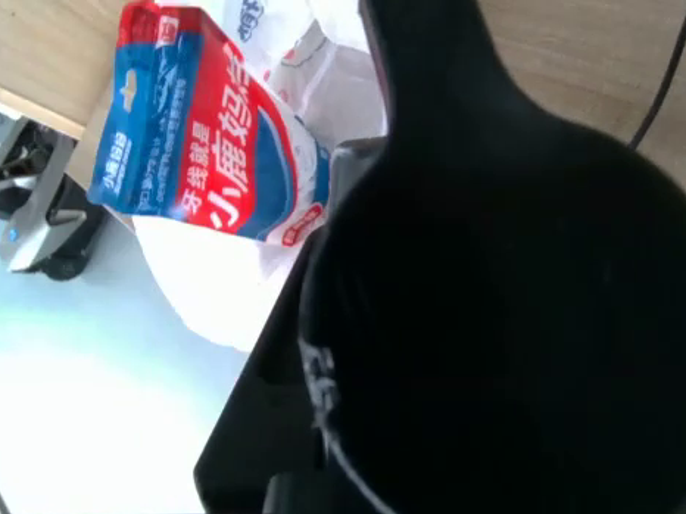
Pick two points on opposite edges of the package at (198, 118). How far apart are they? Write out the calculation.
Physical size: about 15.0 cm
Endpoints: (113, 102), (314, 140)
Apparent size = sqrt((314 - 113)^2 + (140 - 102)^2) = 205 px
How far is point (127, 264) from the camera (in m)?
1.696
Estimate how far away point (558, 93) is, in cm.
33.2
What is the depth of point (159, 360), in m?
1.509
